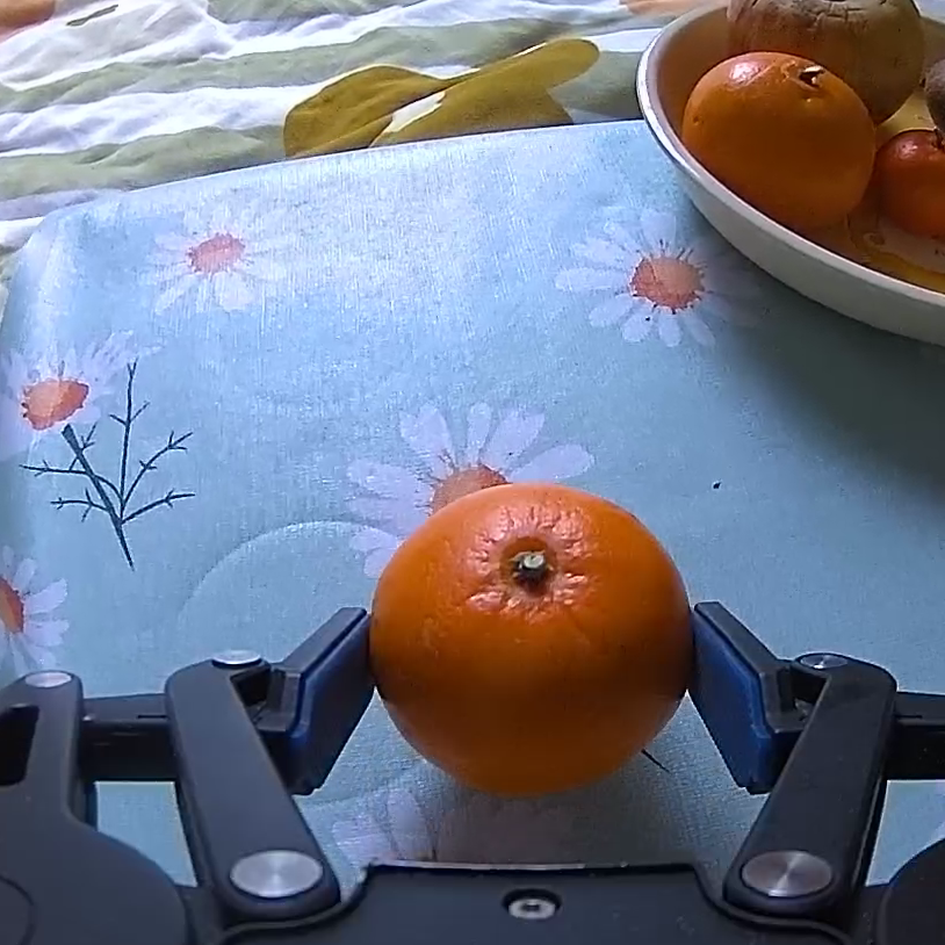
<question>Using column numbers that increase to the right, is the column of the orange at pixel (529,617) the smaller number compared with the wrinkled brown apple?</question>
<answer>yes</answer>
<question>If you set aside whichever of the orange at pixel (529,617) and the wrinkled brown apple is farther from the camera, is the orange at pixel (529,617) what remains?</question>
<answer>yes</answer>
<question>If some code reports x(the orange at pixel (529,617)) > x(the wrinkled brown apple) for this photo, which way across the image, right or left, does its x-axis run?</question>
<answer>left</answer>
<question>Were the two exactly the same model, which would appear bigger in this gripper's view, the orange at pixel (529,617) or the wrinkled brown apple?</question>
<answer>the orange</answer>
<question>If the robot collected items in top-down order as shown in the photo, which of the orange at pixel (529,617) or the wrinkled brown apple would be collected later?</question>
<answer>the orange</answer>
